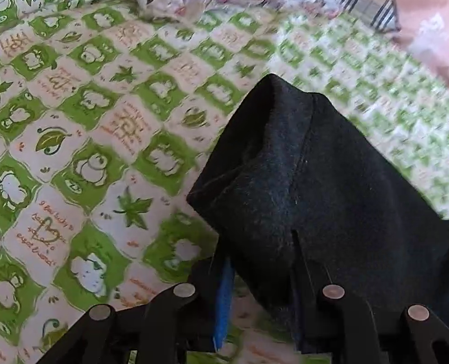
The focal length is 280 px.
What distance is the point at (177,81) from the camera at? A rough figure will do. Tell me briefly.
24 centimetres.

In this image, is the dark charcoal fleece pants @ (310,188) over 30 centimetres away from the camera?
nope

Quick one: the point at (53,70) or the point at (422,159), which is farther out from the camera? Tell me briefly.
The point at (422,159), by depth.

What's the depth of the point at (212,109) in this frame? A rough figure will do. Tell me briefly.
Roughly 24 centimetres from the viewpoint.

Estimate how far from the lens the point at (266,344) is. A rough figure will do. Tell me briefly.
15 centimetres, roughly.

I need to know: is the point at (181,331) nearer the camera than the point at (36,36) is?
yep

Tell me how far it is between the dark charcoal fleece pants @ (310,188) and the point at (181,331). A rough figure will do. Answer in a sentence.
It's about 10 centimetres.

